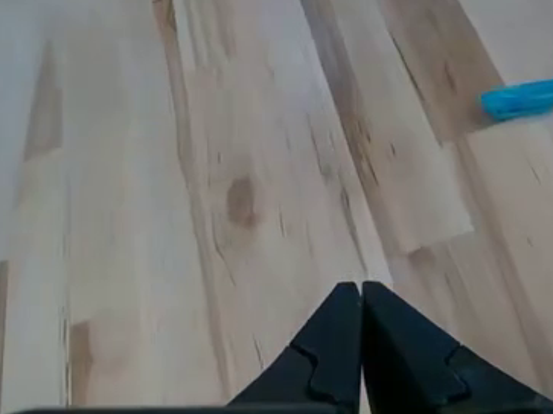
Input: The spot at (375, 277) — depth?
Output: 23.0 cm
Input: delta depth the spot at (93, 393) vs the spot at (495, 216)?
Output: 3.4 cm
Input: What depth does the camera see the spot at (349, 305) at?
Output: 9.0 cm
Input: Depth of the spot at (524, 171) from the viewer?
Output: 22.6 cm
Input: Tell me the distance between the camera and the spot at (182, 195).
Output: 29.0 cm
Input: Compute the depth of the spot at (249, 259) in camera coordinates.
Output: 25.7 cm
